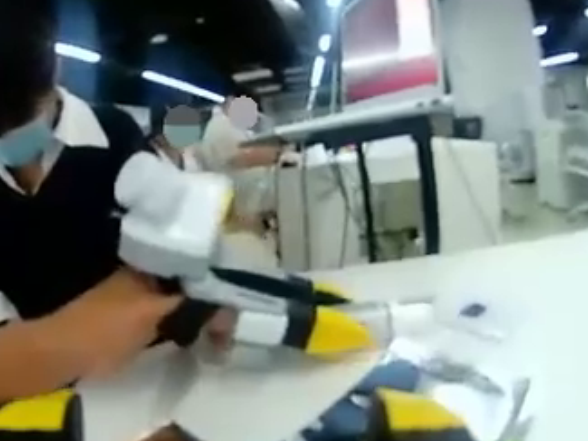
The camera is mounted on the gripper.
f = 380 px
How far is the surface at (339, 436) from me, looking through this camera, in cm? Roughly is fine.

19 cm

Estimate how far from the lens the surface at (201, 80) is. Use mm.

5336 mm

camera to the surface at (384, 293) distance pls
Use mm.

369 mm

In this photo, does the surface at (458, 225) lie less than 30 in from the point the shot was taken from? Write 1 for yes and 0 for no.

0

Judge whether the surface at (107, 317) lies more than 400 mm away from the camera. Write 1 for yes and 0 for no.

0

